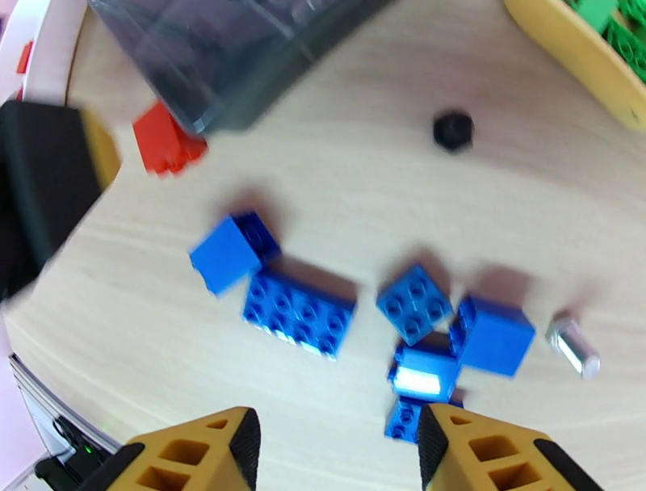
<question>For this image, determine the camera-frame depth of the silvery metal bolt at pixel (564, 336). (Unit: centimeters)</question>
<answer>16.5 cm</answer>
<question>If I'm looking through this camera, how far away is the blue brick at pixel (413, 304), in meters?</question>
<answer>0.179 m</answer>
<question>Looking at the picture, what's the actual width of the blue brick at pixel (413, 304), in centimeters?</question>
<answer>3.2 cm</answer>
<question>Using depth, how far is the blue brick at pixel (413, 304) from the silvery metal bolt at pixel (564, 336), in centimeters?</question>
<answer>10.1 cm</answer>
